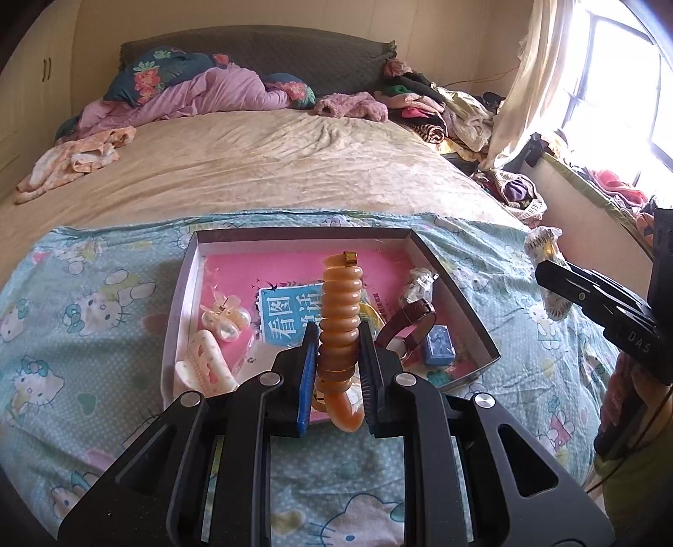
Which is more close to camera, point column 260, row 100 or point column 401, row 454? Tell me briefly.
That would be point column 401, row 454.
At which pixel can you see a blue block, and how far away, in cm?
column 439, row 344, 23.3 cm
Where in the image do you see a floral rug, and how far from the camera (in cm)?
There isn't a floral rug in this view.
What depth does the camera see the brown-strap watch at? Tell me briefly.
Depth: 19.8 cm.
